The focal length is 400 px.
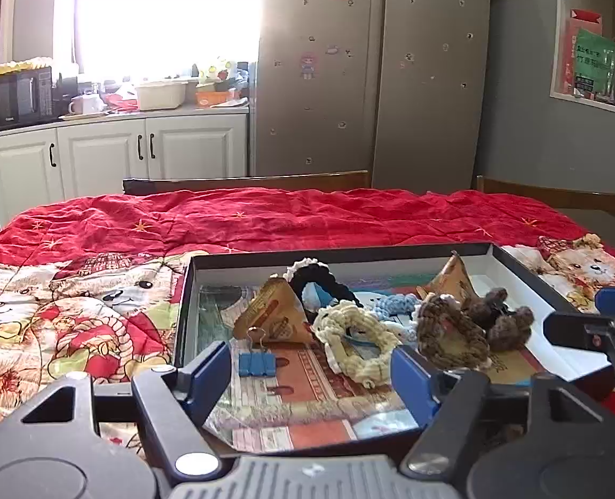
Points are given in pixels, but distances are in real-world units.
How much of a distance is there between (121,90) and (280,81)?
98.8 centimetres

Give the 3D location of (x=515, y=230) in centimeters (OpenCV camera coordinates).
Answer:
(31.1, -2.9, 53.7)

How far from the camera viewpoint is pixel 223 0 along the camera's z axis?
5.879 ft

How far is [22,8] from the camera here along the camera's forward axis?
4.864 ft

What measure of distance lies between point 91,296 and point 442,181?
4.840 feet

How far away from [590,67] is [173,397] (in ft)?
4.738

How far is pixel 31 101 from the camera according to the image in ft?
4.693

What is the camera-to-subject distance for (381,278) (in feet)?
1.273

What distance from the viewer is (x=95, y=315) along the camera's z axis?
0.320m

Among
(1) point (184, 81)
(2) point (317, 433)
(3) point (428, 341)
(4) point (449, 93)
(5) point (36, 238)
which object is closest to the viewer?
(2) point (317, 433)

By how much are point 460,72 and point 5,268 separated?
5.186 ft

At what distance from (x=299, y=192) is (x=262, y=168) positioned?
0.856m

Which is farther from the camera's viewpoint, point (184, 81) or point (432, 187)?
point (184, 81)

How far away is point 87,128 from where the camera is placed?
1.543 meters

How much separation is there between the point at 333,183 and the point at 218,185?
216mm

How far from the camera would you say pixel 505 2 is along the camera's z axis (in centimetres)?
127.5

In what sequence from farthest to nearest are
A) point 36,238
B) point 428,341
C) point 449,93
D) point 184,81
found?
point 184,81, point 449,93, point 36,238, point 428,341

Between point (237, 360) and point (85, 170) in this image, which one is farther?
point (85, 170)

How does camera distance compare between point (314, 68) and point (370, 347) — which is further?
point (314, 68)

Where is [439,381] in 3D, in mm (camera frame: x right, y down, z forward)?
(37, 37, 103)

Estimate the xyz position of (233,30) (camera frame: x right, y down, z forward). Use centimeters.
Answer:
(-40.1, -117.0, 186.4)

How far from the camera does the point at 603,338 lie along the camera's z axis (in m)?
0.141

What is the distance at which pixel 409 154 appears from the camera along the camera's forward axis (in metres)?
1.494
